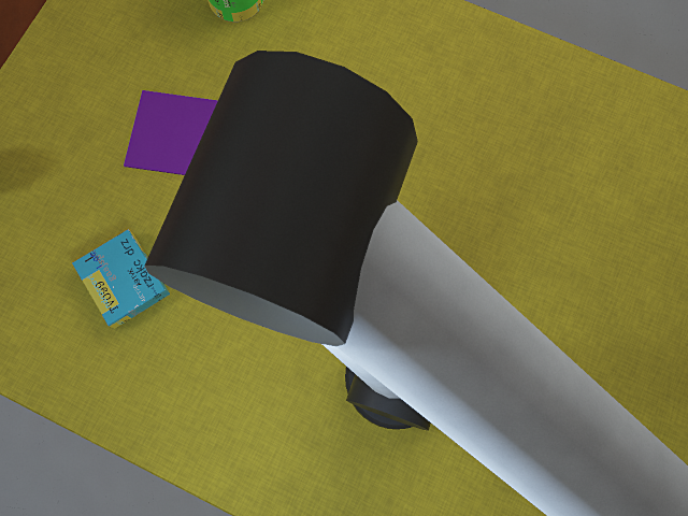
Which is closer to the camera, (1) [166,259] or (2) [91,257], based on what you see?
(1) [166,259]

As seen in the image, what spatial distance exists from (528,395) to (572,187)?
1.956 feet

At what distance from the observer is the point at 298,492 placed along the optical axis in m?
0.741

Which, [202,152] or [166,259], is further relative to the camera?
[202,152]

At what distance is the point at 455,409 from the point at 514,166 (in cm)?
60.0

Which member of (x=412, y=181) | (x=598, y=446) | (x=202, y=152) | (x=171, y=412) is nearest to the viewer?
(x=202, y=152)

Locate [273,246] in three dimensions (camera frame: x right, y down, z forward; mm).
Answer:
(-25, -4, 238)

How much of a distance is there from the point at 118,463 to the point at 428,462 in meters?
0.909

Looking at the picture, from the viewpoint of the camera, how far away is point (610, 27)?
170.0 cm

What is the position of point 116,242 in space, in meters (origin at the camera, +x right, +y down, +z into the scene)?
(-0.267, -0.018, 0.787)

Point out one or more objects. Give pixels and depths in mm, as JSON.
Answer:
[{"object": "tile", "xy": [167, 131], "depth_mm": 846}, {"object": "box", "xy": [119, 278], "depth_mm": 776}]

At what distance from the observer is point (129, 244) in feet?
2.581

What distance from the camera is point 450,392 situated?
28.7 centimetres

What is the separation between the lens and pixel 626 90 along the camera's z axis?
0.868 metres

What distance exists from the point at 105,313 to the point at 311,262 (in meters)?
0.587

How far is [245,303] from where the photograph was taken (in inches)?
10.32

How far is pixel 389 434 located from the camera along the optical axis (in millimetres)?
757

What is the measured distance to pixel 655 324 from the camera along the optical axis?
31.16 inches
